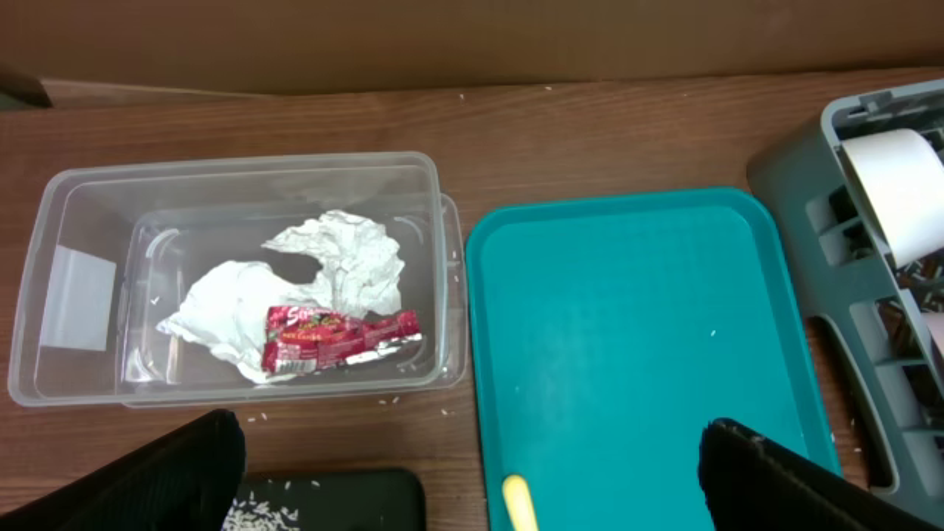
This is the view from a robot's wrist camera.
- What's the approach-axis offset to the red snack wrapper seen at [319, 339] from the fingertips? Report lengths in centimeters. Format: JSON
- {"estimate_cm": 27.4}
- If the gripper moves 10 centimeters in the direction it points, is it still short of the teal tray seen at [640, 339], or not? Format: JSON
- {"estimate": true}
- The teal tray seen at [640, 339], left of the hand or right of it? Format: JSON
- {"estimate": "right"}
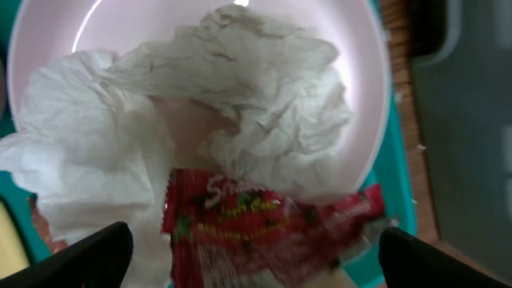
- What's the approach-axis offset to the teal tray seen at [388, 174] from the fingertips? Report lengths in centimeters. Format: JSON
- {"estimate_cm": 8.1}
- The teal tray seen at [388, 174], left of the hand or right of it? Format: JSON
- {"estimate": "right"}
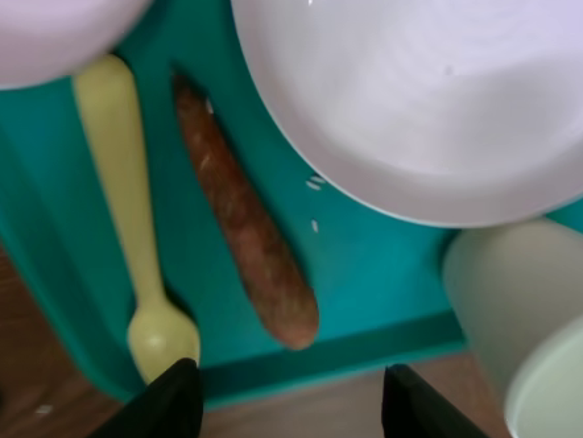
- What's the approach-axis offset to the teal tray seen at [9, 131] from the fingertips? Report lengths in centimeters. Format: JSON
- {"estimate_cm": 9.4}
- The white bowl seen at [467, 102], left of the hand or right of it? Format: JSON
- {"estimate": "right"}
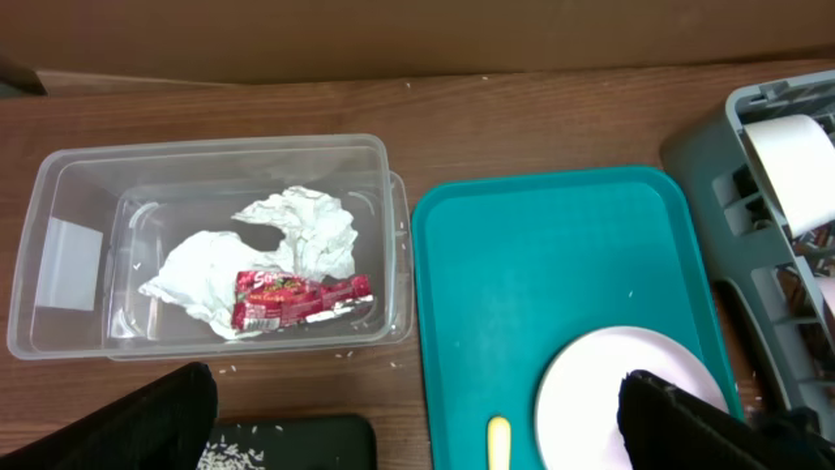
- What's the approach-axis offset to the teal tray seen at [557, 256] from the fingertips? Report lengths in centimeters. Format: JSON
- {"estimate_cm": 33.5}
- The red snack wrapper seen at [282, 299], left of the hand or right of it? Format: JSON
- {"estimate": "left"}
